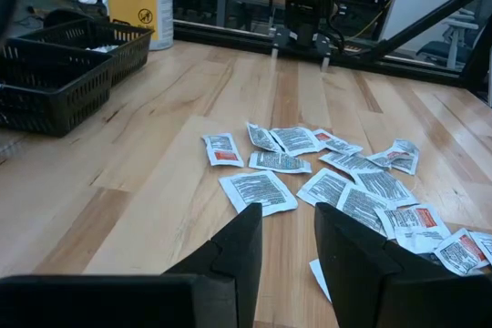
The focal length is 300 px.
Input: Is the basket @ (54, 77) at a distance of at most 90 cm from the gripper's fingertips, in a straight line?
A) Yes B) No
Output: A
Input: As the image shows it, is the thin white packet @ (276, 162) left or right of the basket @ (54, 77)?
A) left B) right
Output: B
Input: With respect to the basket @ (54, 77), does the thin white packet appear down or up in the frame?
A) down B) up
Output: A
